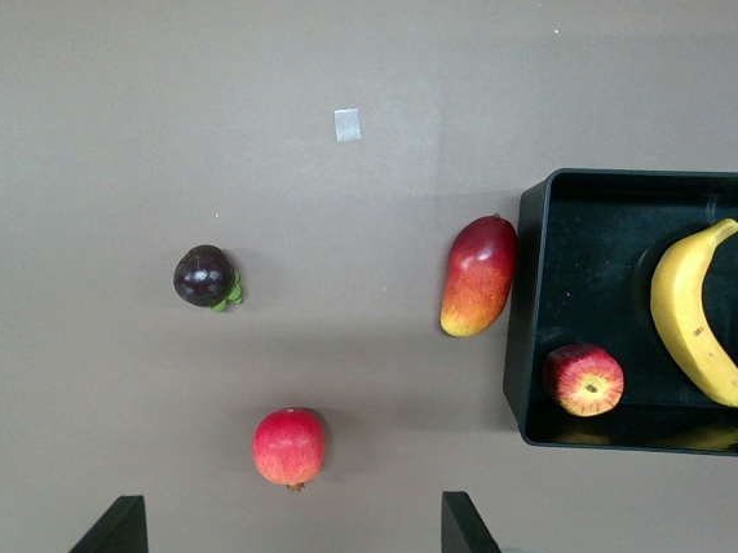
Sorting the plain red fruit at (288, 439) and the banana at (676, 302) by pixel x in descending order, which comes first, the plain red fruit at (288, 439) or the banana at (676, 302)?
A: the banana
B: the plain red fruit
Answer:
A
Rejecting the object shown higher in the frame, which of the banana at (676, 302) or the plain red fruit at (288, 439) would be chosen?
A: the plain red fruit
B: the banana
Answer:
A
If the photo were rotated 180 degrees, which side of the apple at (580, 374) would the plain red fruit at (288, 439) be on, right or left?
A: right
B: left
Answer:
A
